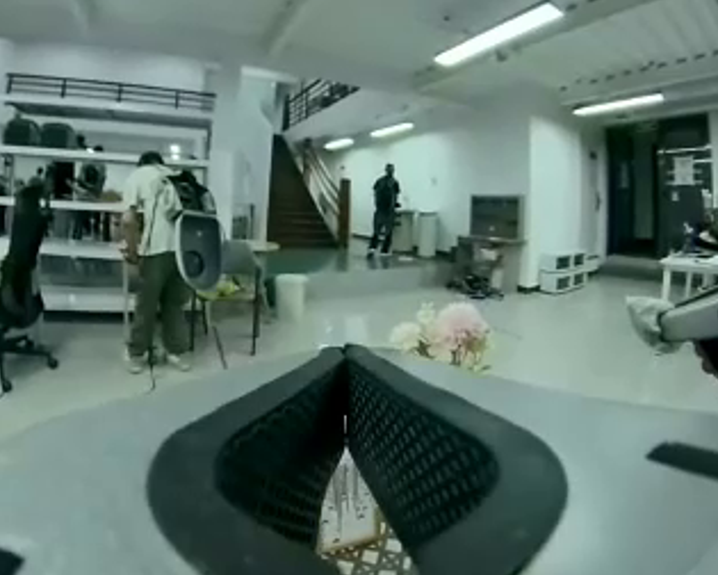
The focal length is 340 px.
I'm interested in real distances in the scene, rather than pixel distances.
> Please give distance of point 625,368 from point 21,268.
About 3.94 meters apart.
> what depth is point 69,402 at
Around 1.55 meters.
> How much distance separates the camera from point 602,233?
Somewhere near 5.51 meters.
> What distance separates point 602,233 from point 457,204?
2.91 meters
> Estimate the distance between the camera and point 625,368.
Approximately 2.30 meters.
